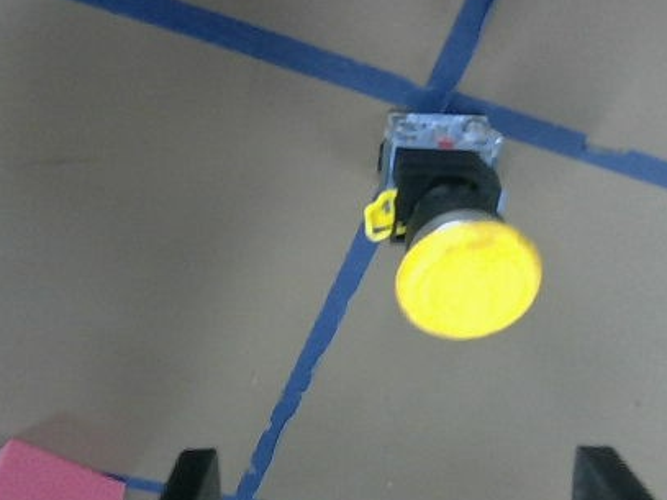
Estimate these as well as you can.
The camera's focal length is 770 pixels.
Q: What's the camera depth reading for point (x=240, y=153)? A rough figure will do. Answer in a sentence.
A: Point (x=240, y=153) sits about 0.26 meters away.
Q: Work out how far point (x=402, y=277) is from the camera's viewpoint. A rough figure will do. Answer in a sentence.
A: The camera is 0.20 meters from point (x=402, y=277).
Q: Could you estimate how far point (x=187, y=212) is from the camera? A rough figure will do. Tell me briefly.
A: Maybe 0.27 meters.
